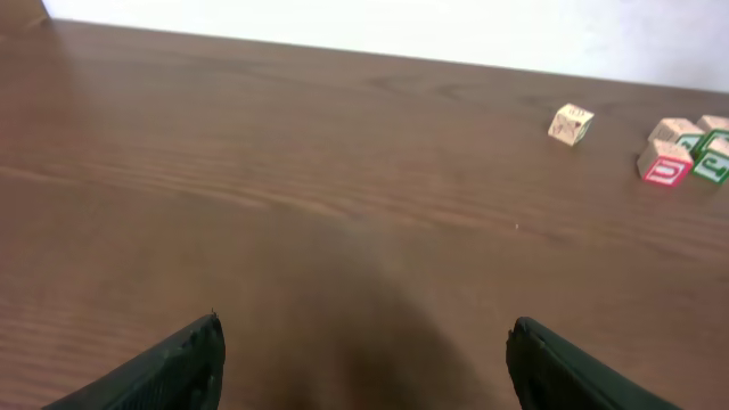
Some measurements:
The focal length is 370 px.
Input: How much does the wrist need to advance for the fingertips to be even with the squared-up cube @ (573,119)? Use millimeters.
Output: 312
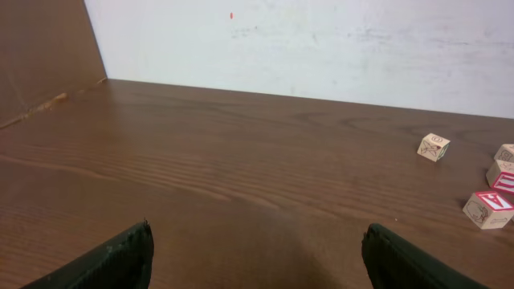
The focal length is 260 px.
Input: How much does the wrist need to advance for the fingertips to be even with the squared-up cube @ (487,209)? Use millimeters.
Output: 154
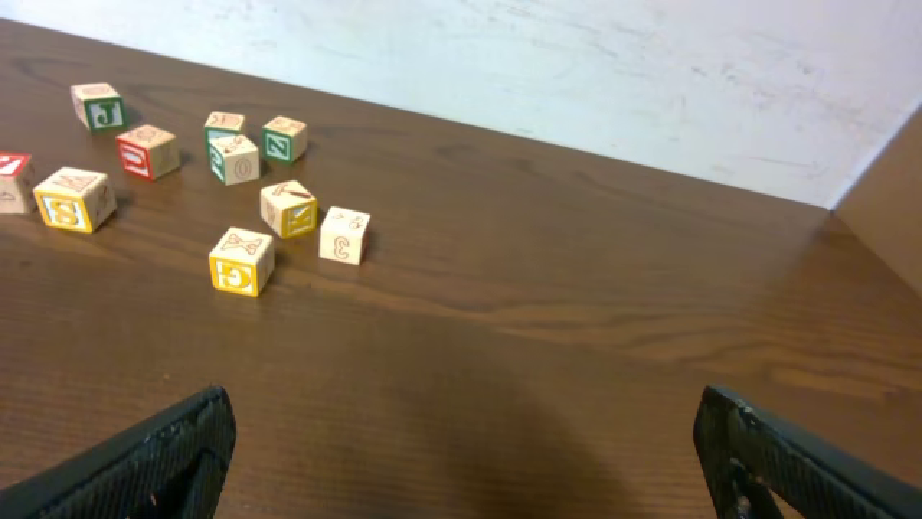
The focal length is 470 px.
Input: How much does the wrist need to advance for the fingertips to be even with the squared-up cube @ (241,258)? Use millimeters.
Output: 191
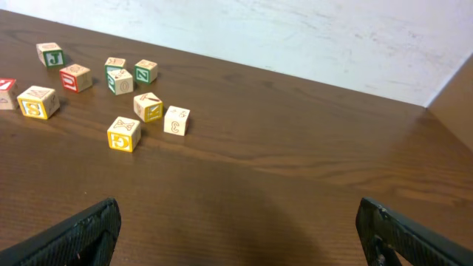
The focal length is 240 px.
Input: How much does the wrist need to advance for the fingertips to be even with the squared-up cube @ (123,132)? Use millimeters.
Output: 191
